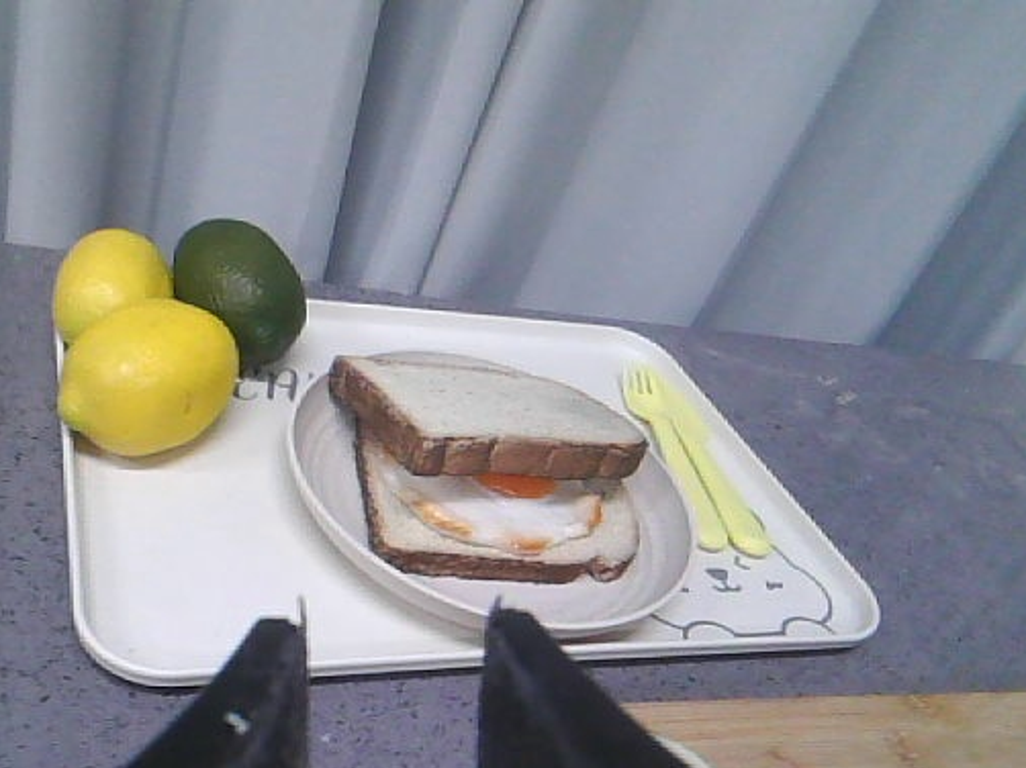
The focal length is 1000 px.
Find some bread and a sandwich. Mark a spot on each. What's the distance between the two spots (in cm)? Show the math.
Bread: pixel (460, 417), depth ~ 44.1 cm
Sandwich: pixel (493, 468), depth ~ 43.0 cm
Offset in the image plane ~ 2.6 cm
Depth offset = 44.1 - 43.0 = 1.1 cm
Total distance = sqrt(offset in the image plane**2 + depth offset**2) = sqrt(2.6**2 + 1.1**2) = 2.8 cm
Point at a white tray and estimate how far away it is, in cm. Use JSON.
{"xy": [197, 542], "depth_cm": 41.7}
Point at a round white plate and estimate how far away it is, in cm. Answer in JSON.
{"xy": [587, 607], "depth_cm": 44.1}
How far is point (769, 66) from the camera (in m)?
0.640
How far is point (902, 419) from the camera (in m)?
0.692
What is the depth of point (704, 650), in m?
0.438
